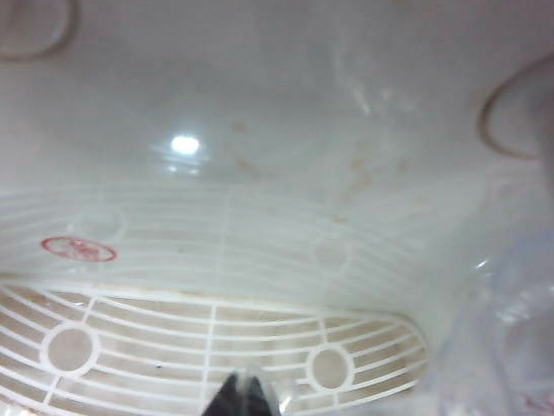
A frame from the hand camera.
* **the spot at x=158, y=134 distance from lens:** 10.2 centimeters
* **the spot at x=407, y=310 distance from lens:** 23.1 centimeters
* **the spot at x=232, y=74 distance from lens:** 8.2 centimeters
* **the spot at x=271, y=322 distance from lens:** 23.3 centimeters
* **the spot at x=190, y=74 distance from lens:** 8.3 centimeters
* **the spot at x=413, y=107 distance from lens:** 8.7 centimeters
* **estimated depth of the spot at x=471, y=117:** 8.8 centimeters
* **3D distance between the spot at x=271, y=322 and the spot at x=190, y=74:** 17.2 centimeters
